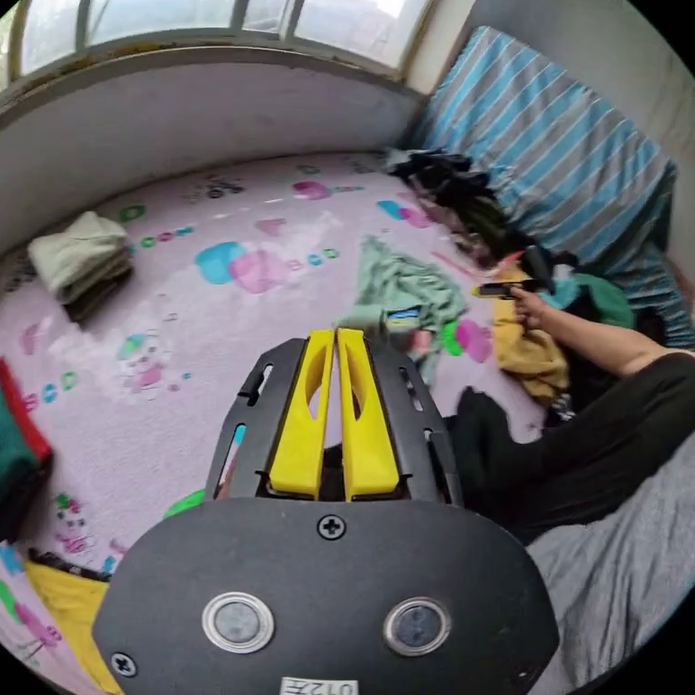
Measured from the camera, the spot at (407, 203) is 102.7 cm away.
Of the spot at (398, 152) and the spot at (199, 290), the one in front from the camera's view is the spot at (199, 290).
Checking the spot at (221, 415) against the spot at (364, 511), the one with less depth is the spot at (364, 511).
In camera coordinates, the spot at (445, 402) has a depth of 59.9 cm.
